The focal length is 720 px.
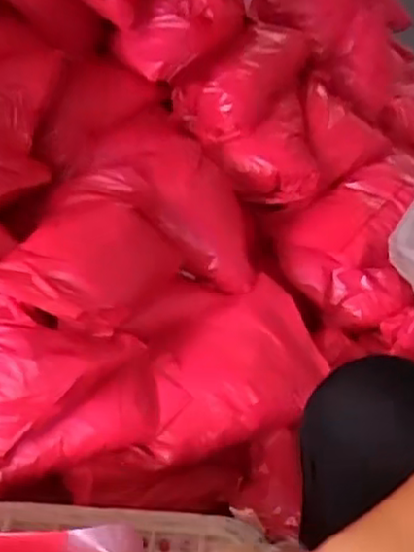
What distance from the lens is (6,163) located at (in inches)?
29.04

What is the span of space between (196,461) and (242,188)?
1.107 ft

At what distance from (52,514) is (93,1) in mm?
534

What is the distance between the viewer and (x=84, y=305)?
63.0cm

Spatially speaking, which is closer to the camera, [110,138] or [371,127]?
[110,138]

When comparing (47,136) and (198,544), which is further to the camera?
(47,136)

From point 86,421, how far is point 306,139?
0.45 metres

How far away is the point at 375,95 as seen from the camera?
41.73 inches

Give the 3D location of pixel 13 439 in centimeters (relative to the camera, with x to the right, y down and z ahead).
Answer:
(-16.9, 14.3, 61.5)

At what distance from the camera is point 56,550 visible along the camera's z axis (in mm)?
484

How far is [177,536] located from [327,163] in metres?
0.52

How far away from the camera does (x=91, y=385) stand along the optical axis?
649 millimetres

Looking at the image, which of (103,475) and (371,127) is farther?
(371,127)

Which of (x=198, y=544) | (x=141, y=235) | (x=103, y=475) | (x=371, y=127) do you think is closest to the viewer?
(x=198, y=544)

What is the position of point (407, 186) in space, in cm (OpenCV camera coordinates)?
(24.6, -10.7, 89.8)

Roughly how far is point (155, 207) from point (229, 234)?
0.09 metres

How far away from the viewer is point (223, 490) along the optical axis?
0.70 meters

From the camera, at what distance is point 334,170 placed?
90.6cm

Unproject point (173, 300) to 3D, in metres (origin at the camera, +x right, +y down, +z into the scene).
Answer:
(-0.035, 0.028, 0.762)

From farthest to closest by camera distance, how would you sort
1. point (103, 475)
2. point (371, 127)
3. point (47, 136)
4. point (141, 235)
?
point (371, 127) → point (47, 136) → point (141, 235) → point (103, 475)

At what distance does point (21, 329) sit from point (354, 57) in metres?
0.68

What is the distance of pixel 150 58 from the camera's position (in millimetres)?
837

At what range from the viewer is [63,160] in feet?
2.67
